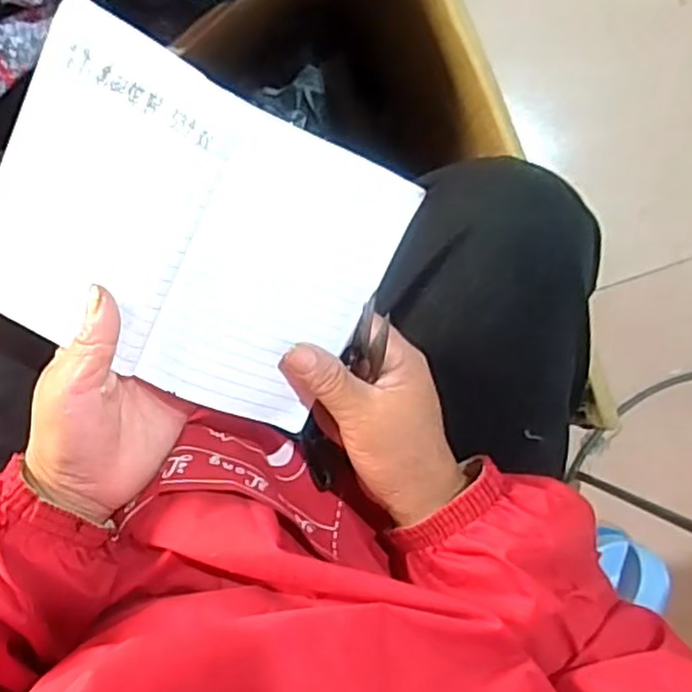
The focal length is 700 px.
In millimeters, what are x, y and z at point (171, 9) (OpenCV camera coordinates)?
(-156, -278, 637)

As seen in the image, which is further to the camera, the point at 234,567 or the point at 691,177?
the point at 691,177

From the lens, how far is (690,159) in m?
0.86

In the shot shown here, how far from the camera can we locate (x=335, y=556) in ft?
1.35

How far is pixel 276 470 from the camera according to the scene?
445 millimetres

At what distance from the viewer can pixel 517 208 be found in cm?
43.9

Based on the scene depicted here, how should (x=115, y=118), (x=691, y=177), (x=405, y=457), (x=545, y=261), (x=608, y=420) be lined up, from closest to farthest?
(x=115, y=118)
(x=405, y=457)
(x=545, y=261)
(x=608, y=420)
(x=691, y=177)

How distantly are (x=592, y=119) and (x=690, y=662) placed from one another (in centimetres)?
63.8

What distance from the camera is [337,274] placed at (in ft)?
1.29

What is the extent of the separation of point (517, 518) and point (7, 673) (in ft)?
0.92

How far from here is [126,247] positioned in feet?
1.13

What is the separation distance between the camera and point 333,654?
30.1cm

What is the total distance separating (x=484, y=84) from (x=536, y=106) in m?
0.34

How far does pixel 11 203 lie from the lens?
0.33 metres

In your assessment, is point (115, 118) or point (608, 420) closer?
point (115, 118)

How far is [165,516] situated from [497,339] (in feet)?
0.72

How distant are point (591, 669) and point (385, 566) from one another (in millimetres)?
124

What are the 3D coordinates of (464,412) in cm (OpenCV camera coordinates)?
(6.7, 4.5, 43.8)

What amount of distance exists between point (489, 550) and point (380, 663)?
9.1cm

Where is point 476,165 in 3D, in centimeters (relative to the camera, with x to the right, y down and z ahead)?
(7.3, -10.2, 46.5)

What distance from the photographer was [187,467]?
38.6 centimetres

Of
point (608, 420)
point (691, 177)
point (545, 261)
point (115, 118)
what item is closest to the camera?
point (115, 118)
